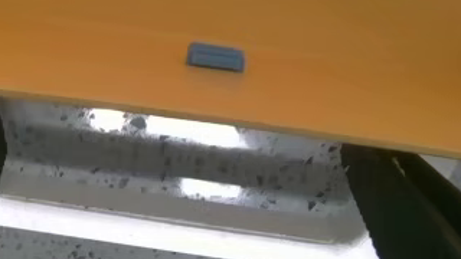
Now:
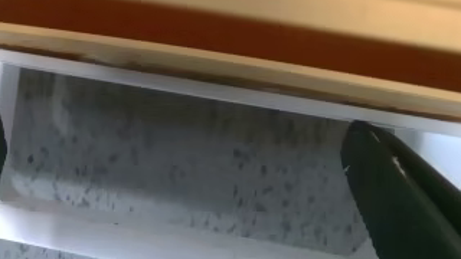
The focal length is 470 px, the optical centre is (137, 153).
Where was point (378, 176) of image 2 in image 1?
on the gripper
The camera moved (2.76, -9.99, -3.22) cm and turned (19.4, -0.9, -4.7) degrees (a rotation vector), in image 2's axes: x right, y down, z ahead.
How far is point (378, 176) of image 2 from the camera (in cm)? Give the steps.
Match in image 1: it moves with the camera, so can't triangulate
Depth by eye: about 10.7 cm
